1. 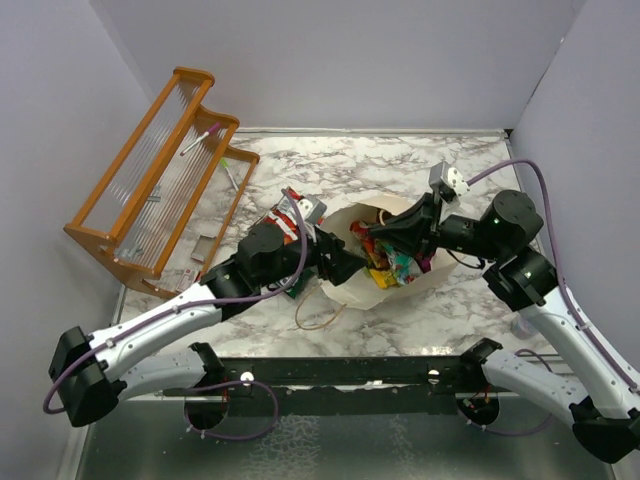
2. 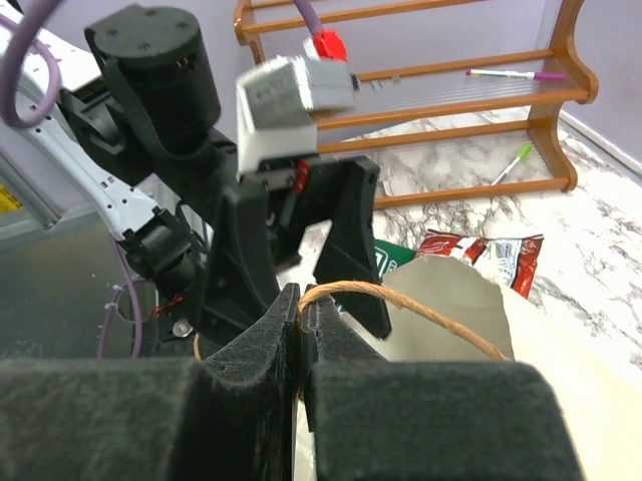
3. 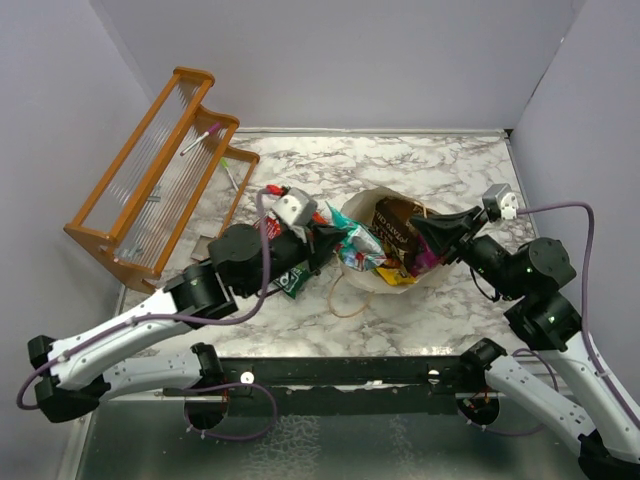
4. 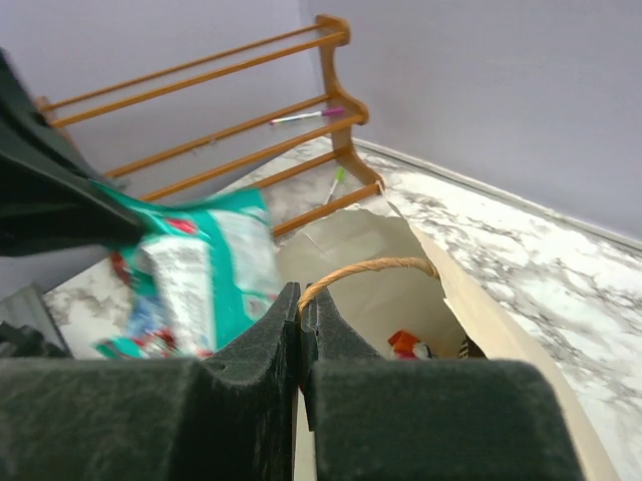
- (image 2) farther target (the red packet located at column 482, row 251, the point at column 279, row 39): The point at column 279, row 39
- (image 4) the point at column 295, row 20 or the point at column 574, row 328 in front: The point at column 574, row 328
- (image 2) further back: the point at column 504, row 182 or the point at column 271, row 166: The point at column 504, row 182
